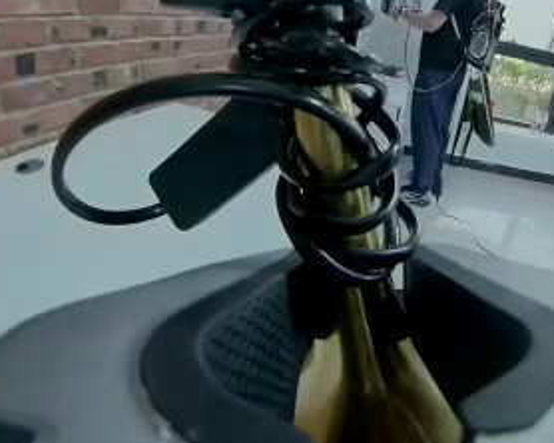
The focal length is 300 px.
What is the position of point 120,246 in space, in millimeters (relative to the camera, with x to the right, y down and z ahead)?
(-216, 43, 438)

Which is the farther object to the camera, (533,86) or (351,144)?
(533,86)

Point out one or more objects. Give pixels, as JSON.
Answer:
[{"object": "brass stem", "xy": [359, 392]}, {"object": "black cord", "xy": [321, 76]}]

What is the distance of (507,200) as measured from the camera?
1.91m

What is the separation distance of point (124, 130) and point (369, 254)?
767 mm

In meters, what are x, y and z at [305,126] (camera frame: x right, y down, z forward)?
(0.008, -0.028, 0.089)

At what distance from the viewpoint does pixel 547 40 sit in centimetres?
157.4

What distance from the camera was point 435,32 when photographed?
1263 mm

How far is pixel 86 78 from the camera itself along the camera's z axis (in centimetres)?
62.0

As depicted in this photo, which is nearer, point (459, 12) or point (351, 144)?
point (351, 144)

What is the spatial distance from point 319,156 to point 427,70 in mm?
1725

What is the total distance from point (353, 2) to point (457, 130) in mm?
2608

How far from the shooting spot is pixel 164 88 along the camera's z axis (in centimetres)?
8.5

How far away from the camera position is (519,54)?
69.16 inches

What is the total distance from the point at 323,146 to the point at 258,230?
0.41 metres

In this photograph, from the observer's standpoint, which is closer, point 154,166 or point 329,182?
point 329,182

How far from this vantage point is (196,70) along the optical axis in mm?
928

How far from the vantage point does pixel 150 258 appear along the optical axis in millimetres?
429
